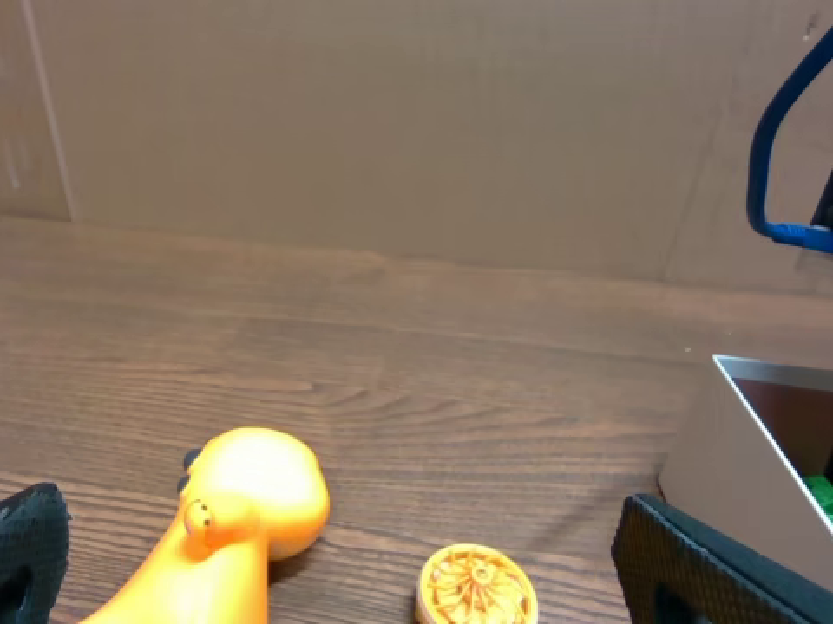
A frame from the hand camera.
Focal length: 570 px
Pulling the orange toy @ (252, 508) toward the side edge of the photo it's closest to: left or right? left
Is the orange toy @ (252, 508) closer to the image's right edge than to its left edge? no
